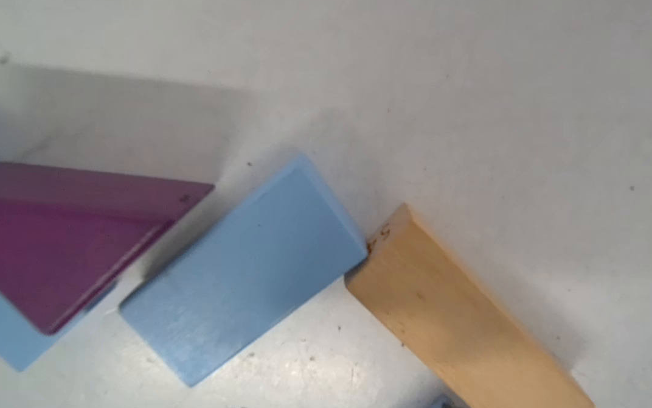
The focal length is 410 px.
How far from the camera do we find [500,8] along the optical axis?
100mm

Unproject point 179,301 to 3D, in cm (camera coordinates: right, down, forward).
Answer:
(-3.6, 2.3, 10.4)

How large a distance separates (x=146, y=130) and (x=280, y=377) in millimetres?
77

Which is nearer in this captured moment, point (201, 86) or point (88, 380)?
point (201, 86)

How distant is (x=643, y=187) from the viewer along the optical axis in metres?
0.109

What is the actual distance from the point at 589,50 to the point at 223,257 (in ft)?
0.343

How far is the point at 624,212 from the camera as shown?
0.363 feet

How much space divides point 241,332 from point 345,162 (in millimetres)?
49

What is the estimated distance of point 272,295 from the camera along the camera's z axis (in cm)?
10.3

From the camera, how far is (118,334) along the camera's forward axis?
125mm

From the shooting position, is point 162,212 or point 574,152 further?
point 574,152

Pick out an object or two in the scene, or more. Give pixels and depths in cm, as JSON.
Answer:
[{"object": "tan block", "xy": [461, 329], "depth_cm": 10.4}, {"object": "purple triangle", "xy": [46, 240], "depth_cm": 8.7}]

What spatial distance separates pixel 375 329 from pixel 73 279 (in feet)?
0.257

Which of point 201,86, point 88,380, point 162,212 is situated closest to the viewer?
point 162,212

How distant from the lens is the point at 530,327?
120 millimetres

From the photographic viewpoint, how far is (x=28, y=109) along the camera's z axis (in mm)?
110

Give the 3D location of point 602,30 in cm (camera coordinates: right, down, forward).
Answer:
(7.0, -4.1, 10.0)

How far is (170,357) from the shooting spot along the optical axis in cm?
10.9
